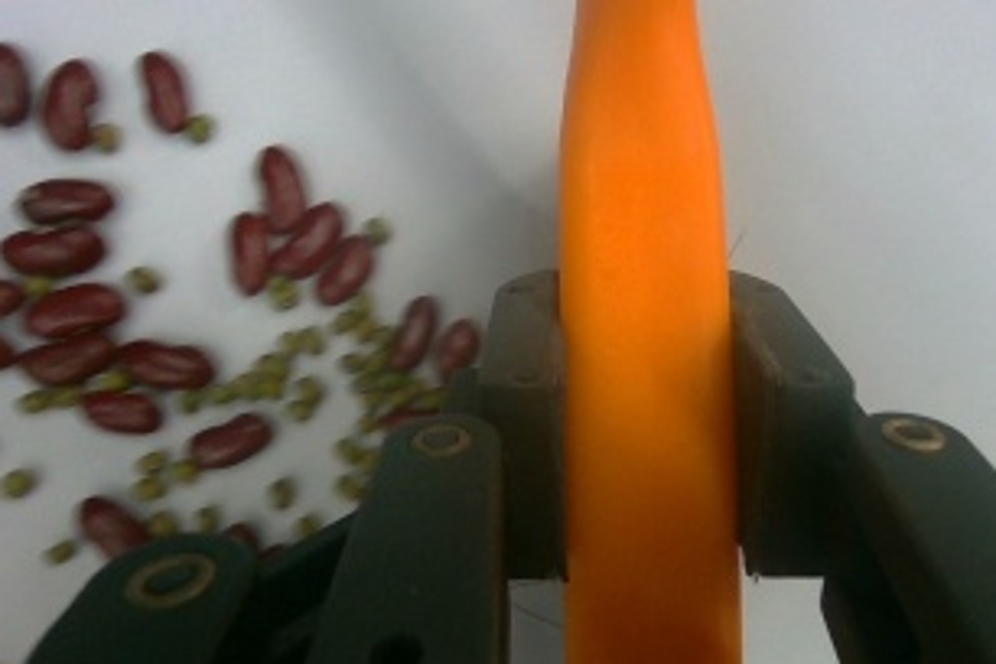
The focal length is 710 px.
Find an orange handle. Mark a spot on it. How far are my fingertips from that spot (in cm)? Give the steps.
Where the fingertips would meet: pixel (637, 392), depth ≈ 11.2 cm
Orange handle: pixel (652, 600), depth ≈ 7.9 cm
Ahead = object depth − fingertip depth = 7.9 − 11.2 = -3.3 cm
Right of the fingertips ≈ -0.1 cm
Down from the fingertips ≈ 2.1 cm
Distance = √(ahead² + right² + down²) = √((-3.3)² + (-0.1)² + 2.1²) = 3.9 cm
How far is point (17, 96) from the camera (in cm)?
12.7
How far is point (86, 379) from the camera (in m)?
0.127
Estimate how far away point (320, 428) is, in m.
0.137
